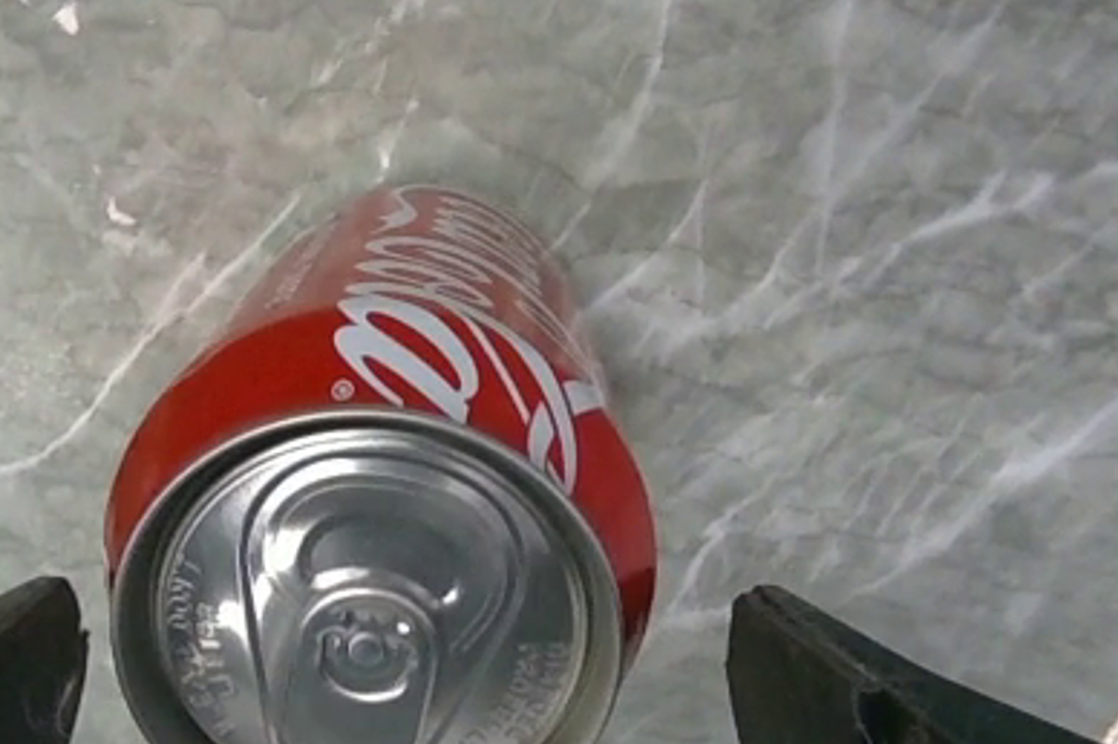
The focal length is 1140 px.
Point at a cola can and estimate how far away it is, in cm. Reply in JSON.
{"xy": [384, 537], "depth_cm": 11.5}
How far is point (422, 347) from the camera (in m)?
0.119
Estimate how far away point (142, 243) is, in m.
0.220
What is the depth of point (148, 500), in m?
0.116
